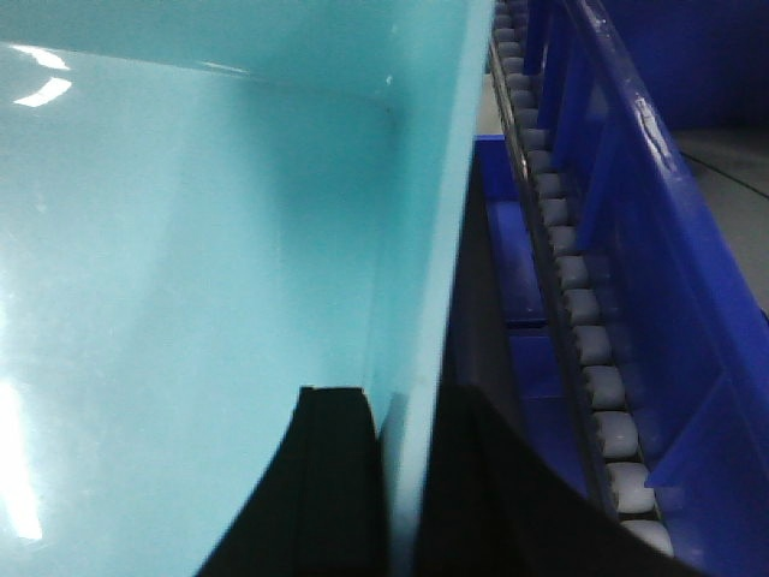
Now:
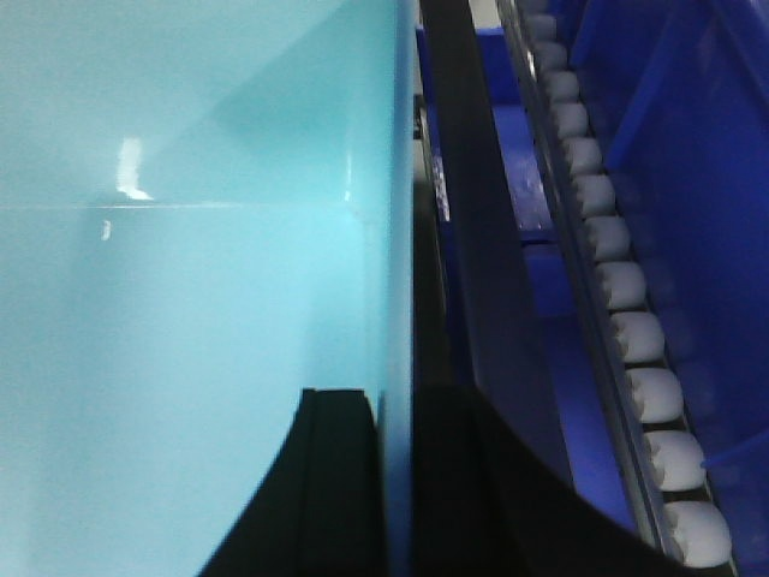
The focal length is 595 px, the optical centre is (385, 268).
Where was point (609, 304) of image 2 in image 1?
[581, 360]
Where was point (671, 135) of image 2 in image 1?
[615, 222]
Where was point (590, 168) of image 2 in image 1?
[569, 251]
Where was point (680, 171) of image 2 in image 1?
[623, 249]
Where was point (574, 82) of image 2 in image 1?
[557, 182]
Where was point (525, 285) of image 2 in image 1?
[503, 339]
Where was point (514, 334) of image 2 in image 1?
[493, 377]
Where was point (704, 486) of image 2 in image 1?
[655, 509]
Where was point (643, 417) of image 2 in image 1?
[605, 452]
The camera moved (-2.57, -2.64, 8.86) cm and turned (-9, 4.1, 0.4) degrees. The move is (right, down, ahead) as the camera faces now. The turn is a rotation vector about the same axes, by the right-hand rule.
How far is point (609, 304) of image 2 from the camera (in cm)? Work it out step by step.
Same point in image 1: (581, 360)
Lens distortion: small
With the camera's turn undone = (581, 360) rotated by (9, -4.1, -0.4) degrees = (533, 264)
Parallax in x = 533 - 609 = -76 px
Pixels from centre = 533 - 385 = 148 px
Depth = (focal length · move right - pixels from centre · move ahead) / parallax = (595 · (-2.57) - 148 · 8.86) / (-76) = (-1529.15 - 1311.28) / (-76) = -2840.43 / (-76) = 37.4 cm
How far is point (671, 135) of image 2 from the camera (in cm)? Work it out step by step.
Same point in image 1: (615, 222)
Lens distortion: small
With the camera's turn undone = (615, 222) rotated by (9, -4.1, -0.4) degrees = (572, 127)
Parallax in x = 572 - 671 = -99 px
Pixels from centre = 572 - 385 = 187 px
Depth = (focal length · move right - pixels from centre · move ahead) / parallax = (595 · (-2.57) - 187 · 8.86) / (-99) = (-1529.15 - 1656.82) / (-99) = -3185.97 / (-99) = 32.2 cm
